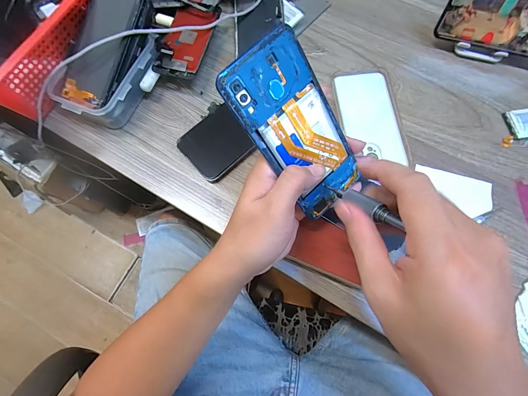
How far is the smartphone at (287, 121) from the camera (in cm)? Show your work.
Edge pixels: (247, 51), (345, 189)
Actual size parallel to the image plane ≈ 14.3 cm
Size in pixels = √((345 - 247)² + (189 - 51)²) = 169 px
Focal length ≈ 280 px
Depth = focal length · actual size / size in pixels = 280 · 14.3 / 169 = 23.7 cm
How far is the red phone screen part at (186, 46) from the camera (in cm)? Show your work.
Edge pixels: (194, 7), (167, 75)
Actual size parallel to the image plane ≈ 10.3 cm
Size in pixels = √((194 - 167)² + (75 - 7)²) = 73 px
Depth = focal length · actual size / size in pixels = 280 · 10.3 / 73 = 39.5 cm
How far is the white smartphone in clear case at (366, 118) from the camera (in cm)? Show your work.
Edge pixels: (335, 77), (408, 165)
Actual size parallel to the image plane ≈ 15.8 cm
Size in pixels = √((408 - 335)² + (165 - 77)²) = 114 px
Depth = focal length · actual size / size in pixels = 280 · 15.8 / 114 = 38.8 cm
